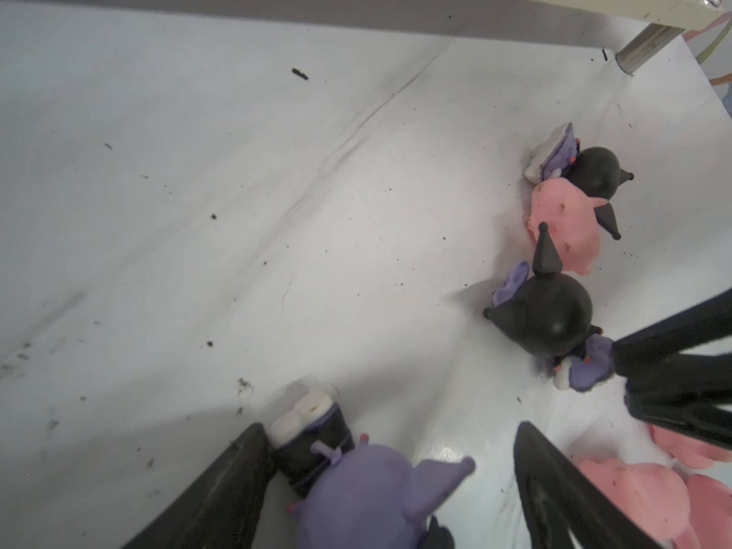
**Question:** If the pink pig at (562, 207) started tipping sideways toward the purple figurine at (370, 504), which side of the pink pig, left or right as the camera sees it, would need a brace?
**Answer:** left

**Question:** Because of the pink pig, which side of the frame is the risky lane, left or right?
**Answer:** right

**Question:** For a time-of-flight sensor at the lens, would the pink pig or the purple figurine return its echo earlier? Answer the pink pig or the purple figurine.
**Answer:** the purple figurine

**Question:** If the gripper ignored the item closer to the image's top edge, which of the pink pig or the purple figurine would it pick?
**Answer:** the purple figurine

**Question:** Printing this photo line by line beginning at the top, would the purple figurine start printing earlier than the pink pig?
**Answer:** no

